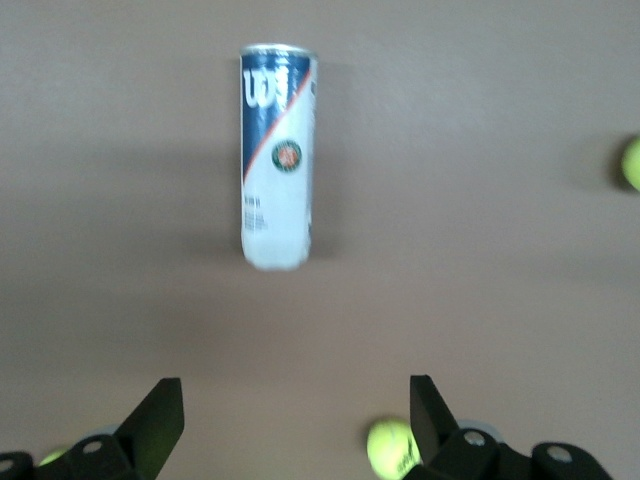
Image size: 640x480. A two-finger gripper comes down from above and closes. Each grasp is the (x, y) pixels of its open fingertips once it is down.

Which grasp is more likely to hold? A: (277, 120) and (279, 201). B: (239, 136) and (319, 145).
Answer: B

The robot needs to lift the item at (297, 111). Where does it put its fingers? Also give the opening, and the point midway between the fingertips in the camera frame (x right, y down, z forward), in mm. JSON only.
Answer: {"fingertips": [[234, 161], [323, 166]], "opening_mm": 90, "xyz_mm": [-44, -78, 390]}

